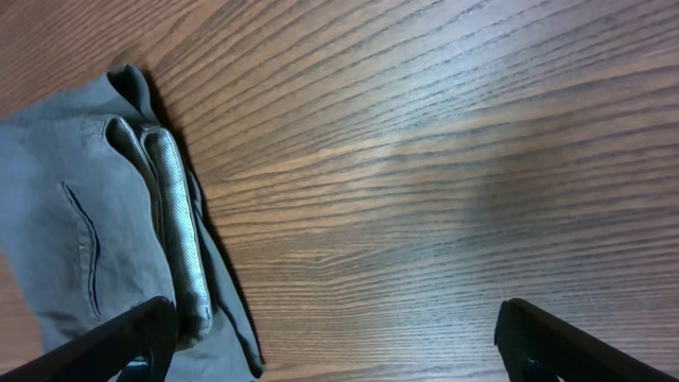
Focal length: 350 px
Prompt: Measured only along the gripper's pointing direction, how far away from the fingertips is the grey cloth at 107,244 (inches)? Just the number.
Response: 7.1

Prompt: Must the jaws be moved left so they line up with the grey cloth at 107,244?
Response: yes

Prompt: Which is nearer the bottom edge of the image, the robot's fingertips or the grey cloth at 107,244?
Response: the robot's fingertips

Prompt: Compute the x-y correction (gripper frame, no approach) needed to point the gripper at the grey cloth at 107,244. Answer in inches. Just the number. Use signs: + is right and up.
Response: [-8.0, -3.9]

